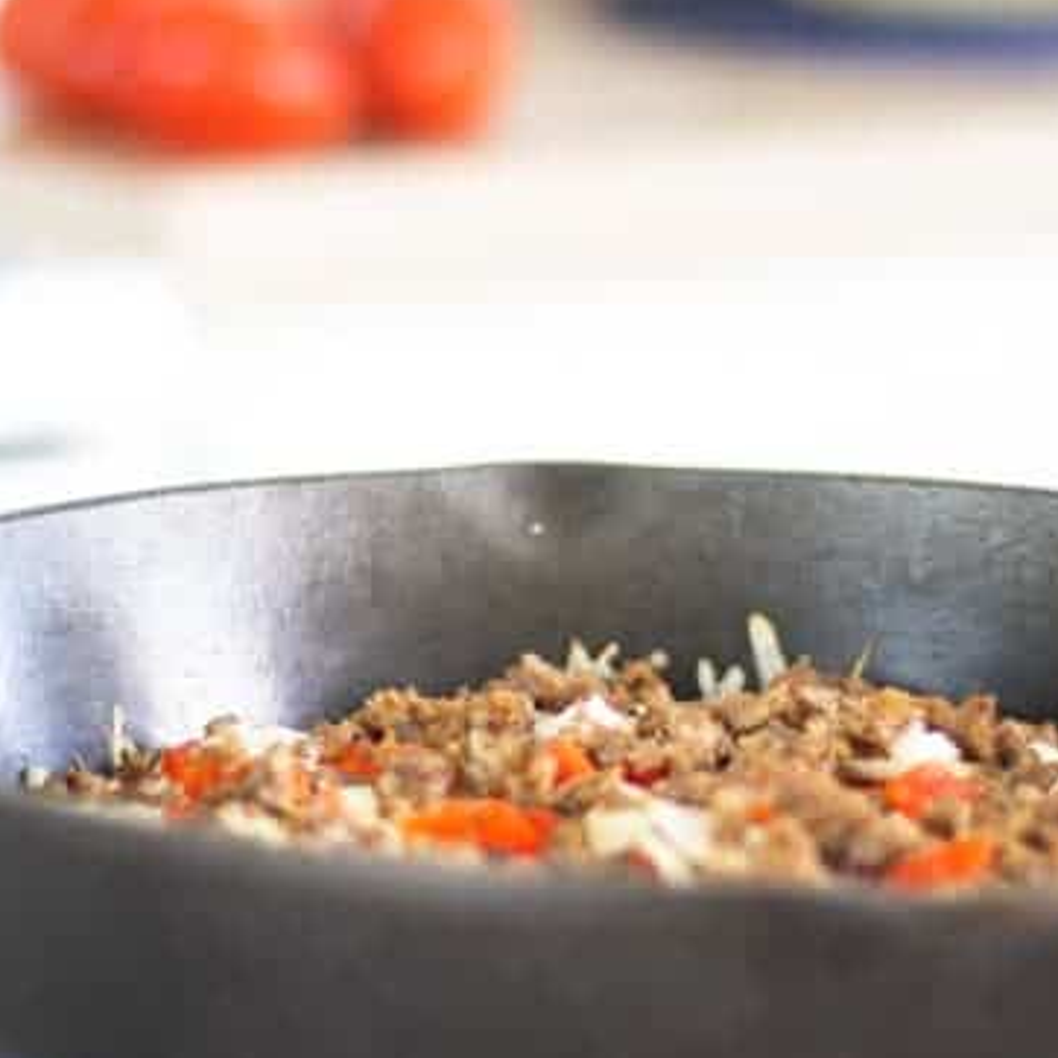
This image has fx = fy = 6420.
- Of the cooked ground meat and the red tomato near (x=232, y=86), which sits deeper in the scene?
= red tomato
